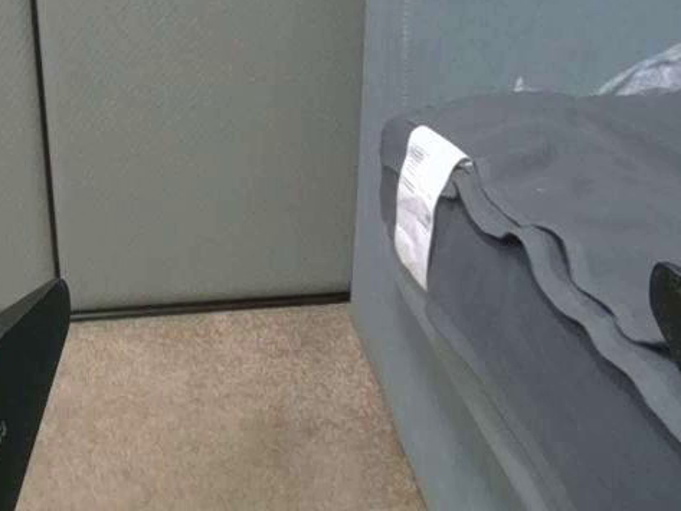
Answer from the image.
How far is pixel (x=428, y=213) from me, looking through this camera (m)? 0.530 metres.
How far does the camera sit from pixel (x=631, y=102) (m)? 0.630 metres.
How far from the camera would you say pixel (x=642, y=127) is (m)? 0.577 metres.
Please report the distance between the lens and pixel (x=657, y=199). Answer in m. 0.458 metres.
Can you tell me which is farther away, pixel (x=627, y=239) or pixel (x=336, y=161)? Pixel (x=336, y=161).
